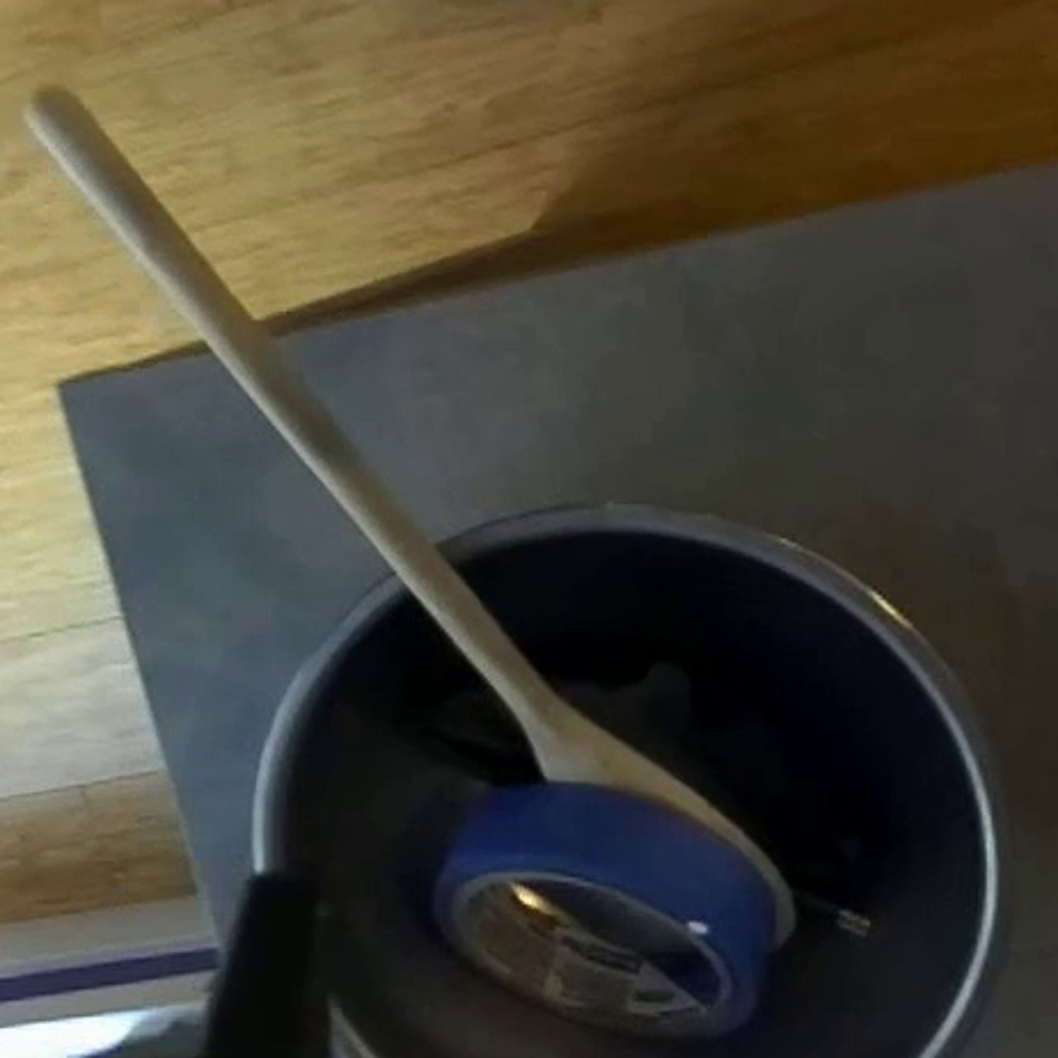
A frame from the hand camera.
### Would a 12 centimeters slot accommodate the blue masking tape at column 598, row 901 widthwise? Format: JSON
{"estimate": true}

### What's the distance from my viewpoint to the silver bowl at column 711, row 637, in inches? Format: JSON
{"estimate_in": 17.9}

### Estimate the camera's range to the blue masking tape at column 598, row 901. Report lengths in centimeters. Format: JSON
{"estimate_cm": 44.3}

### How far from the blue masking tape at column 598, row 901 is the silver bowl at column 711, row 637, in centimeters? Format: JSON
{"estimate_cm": 7.8}

